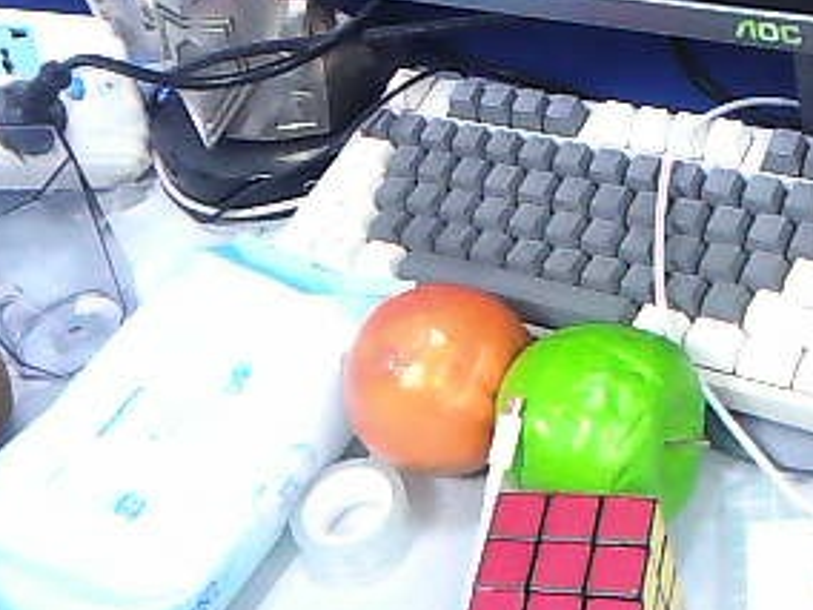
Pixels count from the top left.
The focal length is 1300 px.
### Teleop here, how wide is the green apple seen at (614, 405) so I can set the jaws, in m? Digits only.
0.076

